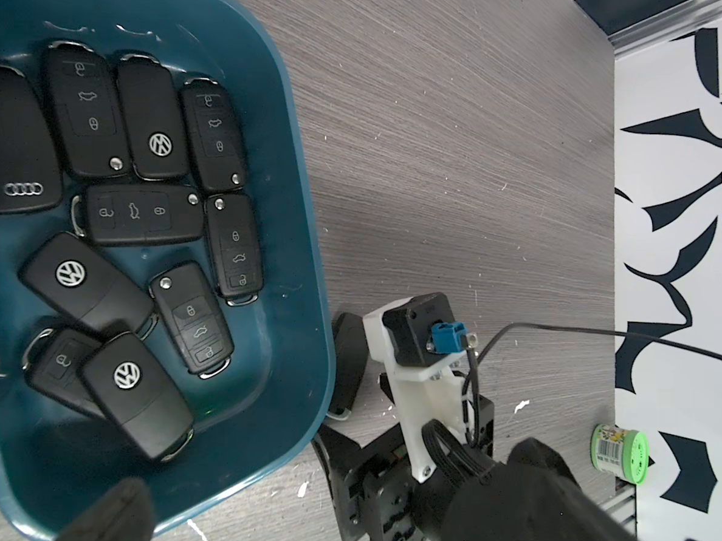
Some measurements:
If the car key at <189, 310> were knocked straight sideways toward the closer of the photo's left and right edges, which edge would it head for, right or left?
=> left
Which direction of camera yaw, right or left, would bring the car key at <189, 310> closer to the middle of the image?
=> left
